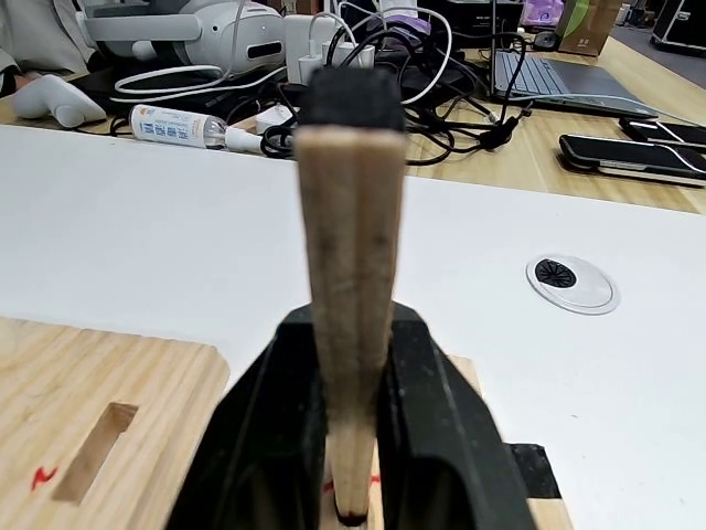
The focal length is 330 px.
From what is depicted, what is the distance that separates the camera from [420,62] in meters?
0.533

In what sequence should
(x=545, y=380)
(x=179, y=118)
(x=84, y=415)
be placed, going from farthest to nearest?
1. (x=179, y=118)
2. (x=545, y=380)
3. (x=84, y=415)

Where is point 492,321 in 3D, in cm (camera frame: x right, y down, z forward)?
(8.6, 2.3, 20.5)

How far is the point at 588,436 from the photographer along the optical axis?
157 mm

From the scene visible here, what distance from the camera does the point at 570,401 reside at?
0.169m

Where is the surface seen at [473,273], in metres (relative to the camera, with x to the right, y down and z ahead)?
(0.085, -0.008, 0.235)

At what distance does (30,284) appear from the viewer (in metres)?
0.215

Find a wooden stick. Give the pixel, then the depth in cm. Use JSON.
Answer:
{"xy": [351, 244], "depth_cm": 4.7}

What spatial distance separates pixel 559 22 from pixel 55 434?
127.9 centimetres

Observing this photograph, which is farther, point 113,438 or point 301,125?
point 113,438

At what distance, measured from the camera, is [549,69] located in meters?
0.673

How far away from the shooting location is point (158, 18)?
1.313 ft

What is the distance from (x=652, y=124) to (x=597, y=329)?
448 mm

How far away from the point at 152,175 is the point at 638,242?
1.394 ft

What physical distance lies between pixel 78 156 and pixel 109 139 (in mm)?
41

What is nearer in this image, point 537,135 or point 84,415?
point 84,415

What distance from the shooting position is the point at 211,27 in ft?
1.296

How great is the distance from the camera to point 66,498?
0.370 ft
